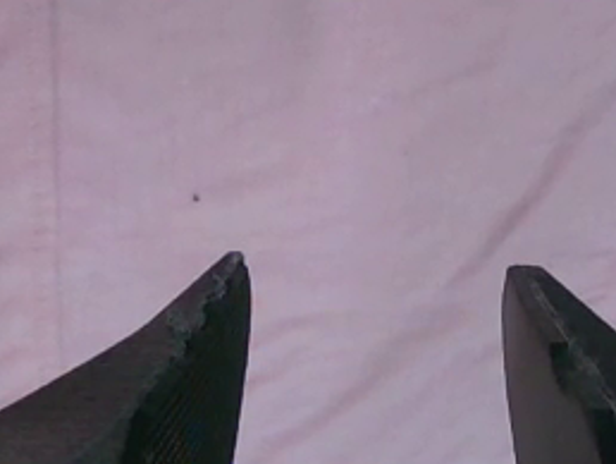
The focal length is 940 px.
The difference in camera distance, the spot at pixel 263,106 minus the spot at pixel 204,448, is 15.2 centimeters.
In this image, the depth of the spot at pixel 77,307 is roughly 28.3 centimeters.
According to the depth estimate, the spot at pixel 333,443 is 32.6 centimeters from the camera.
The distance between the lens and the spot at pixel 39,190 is 26.4 centimeters.
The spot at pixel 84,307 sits 28.4 centimeters from the camera.
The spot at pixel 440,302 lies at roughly 30.6 centimeters from the camera.
